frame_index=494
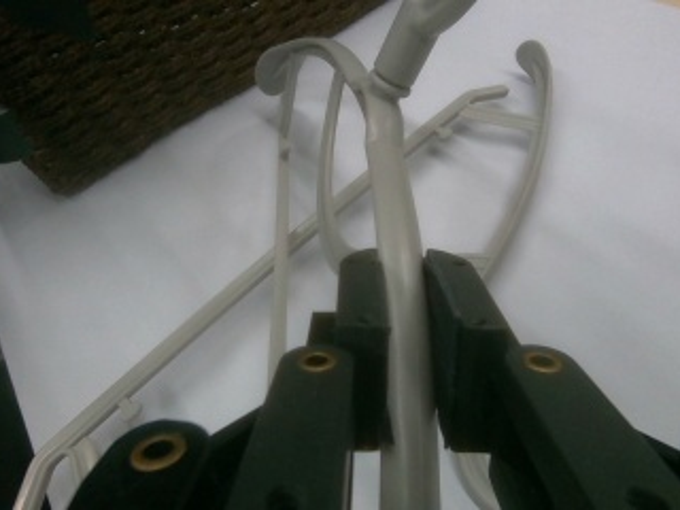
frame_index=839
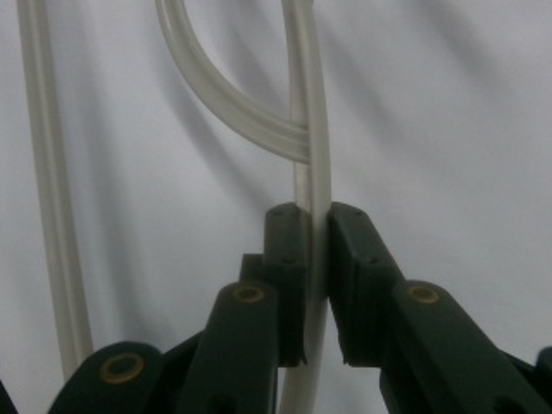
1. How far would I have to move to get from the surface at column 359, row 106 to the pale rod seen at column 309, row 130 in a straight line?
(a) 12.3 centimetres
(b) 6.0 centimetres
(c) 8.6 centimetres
(b)
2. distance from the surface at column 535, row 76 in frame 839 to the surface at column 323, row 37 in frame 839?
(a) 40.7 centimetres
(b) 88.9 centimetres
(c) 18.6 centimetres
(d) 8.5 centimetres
(d)
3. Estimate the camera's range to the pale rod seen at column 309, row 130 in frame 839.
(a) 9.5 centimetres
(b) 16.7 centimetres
(a)
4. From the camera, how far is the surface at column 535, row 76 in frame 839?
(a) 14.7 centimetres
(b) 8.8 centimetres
(a)
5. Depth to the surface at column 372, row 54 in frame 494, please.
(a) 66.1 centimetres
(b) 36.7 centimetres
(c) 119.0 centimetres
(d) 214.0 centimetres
(b)
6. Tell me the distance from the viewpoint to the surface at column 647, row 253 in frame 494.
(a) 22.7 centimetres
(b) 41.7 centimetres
(a)
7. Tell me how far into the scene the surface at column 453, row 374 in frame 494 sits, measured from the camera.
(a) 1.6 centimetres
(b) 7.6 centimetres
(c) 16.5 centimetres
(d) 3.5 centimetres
(b)
